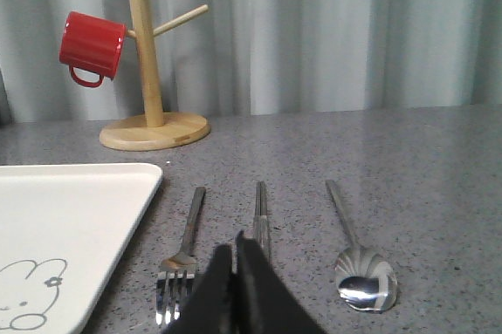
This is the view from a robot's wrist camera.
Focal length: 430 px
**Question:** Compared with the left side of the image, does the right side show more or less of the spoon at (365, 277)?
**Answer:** more

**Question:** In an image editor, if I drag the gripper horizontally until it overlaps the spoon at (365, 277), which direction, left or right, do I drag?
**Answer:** right

